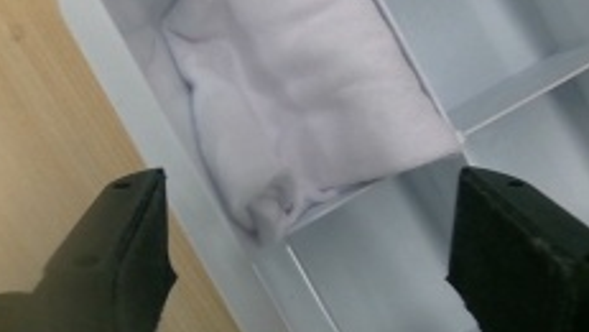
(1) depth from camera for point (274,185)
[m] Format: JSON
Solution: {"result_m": 0.137}
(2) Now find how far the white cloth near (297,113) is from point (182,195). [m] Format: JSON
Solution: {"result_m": 0.045}
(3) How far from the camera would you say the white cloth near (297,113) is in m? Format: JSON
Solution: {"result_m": 0.152}
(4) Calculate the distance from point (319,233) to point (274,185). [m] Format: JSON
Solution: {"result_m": 0.068}
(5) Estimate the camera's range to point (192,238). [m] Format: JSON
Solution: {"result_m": 0.120}
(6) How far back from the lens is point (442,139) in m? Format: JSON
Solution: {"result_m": 0.138}
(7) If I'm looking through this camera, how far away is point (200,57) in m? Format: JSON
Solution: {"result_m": 0.158}
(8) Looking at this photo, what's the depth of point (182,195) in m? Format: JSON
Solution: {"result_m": 0.120}
